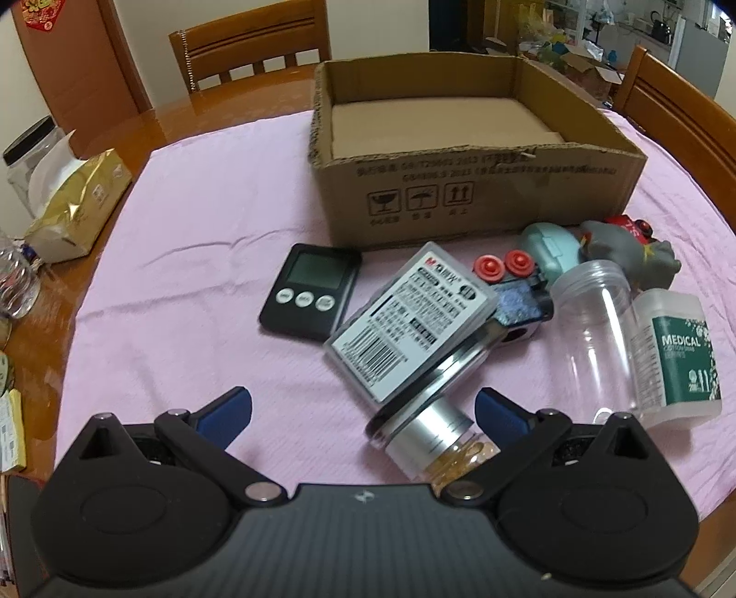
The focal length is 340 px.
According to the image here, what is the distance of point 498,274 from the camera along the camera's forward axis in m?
0.19

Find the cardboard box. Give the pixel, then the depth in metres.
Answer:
[479,184], 0.200 metres

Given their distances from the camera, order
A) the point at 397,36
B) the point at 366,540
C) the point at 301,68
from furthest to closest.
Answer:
the point at 397,36, the point at 301,68, the point at 366,540

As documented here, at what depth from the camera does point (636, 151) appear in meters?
0.19

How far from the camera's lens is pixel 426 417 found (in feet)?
0.47

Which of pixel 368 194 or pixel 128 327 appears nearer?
pixel 368 194

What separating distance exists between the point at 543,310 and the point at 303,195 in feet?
0.70

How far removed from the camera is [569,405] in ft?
0.56

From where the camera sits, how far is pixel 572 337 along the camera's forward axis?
0.17m

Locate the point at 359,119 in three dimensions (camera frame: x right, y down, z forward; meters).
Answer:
(-0.006, -0.208, 0.335)

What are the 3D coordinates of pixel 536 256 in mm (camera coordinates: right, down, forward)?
(117, -36, 210)

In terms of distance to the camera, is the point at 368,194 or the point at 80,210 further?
the point at 80,210

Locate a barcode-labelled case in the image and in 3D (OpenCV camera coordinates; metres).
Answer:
[409,317], at (0.024, 0.004, 0.183)

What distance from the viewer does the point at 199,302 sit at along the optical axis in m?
0.23

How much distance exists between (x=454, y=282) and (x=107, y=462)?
0.563 feet

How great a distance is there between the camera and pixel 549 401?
0.577ft

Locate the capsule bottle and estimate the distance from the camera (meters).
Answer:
(432,437), 0.139 meters

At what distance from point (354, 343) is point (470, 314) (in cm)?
6.5

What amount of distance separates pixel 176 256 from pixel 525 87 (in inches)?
17.25

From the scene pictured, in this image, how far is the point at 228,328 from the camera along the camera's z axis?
21.8 centimetres
